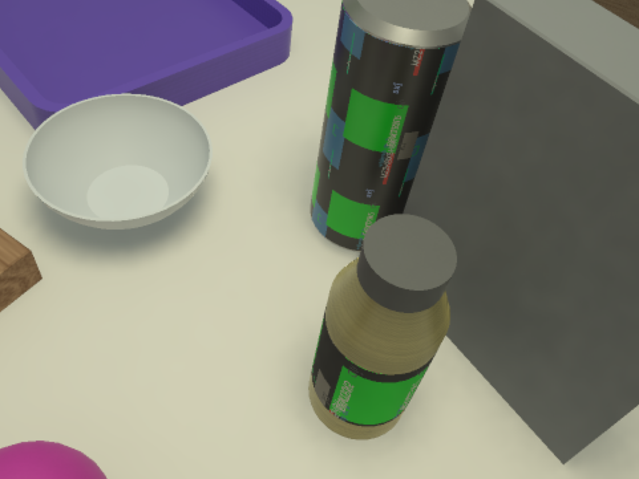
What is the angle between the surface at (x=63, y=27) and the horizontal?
0 deg
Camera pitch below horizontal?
52 deg
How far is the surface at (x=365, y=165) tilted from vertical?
0 deg
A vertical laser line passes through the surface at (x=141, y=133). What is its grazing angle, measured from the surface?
40 deg
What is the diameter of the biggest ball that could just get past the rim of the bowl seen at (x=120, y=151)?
0.09 m
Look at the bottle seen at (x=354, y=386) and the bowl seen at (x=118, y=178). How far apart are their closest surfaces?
0.09 m
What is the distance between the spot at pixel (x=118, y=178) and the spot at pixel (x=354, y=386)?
0.18 m
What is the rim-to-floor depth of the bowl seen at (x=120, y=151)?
0.03 m
